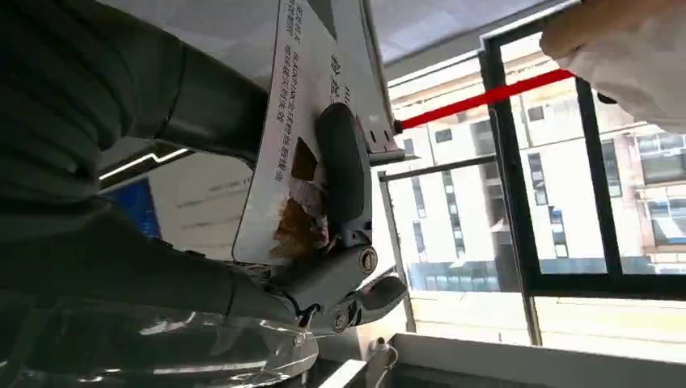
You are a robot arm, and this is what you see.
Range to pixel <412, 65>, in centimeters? From where the picture was taken, pixel <412, 65> is about 328.9 centimeters away.
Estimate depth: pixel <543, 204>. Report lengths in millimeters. The depth of pixel <543, 204> is 3012 millimeters.
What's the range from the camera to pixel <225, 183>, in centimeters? From the viewpoint of this photo, pixel <225, 183> is 398.2 centimeters away.
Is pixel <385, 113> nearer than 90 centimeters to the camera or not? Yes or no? no
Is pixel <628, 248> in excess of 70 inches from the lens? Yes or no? yes
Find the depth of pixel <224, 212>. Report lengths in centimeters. From where the picture was taken, pixel <224, 212> is about 403.7 centimeters away.
